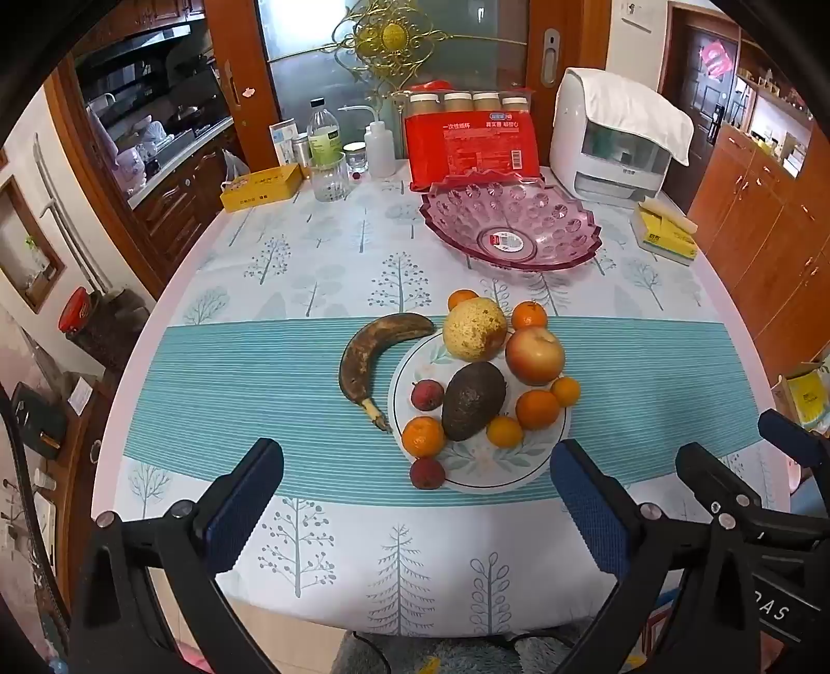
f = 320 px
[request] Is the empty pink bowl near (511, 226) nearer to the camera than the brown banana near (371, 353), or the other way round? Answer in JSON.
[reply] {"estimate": "brown banana"}
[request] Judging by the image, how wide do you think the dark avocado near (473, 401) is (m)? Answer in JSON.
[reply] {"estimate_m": 0.056}
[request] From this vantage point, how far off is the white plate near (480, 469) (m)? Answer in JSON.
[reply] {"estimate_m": 0.298}
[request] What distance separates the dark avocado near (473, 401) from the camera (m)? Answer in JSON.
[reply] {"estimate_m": 0.293}
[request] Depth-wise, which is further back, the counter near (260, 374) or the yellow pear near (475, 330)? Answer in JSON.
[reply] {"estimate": "counter"}
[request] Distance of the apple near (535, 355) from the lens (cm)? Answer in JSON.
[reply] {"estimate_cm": 30.8}
